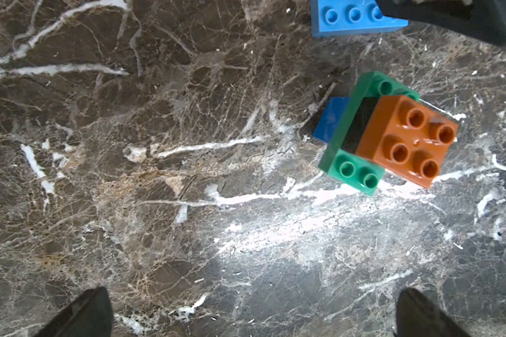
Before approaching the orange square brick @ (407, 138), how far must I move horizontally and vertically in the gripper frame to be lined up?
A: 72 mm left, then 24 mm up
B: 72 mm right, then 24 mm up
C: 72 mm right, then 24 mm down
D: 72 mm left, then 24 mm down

B

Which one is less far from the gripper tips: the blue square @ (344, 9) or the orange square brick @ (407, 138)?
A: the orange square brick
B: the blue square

A

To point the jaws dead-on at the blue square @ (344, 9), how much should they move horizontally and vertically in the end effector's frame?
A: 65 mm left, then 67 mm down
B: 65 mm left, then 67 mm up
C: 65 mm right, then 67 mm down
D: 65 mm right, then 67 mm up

D

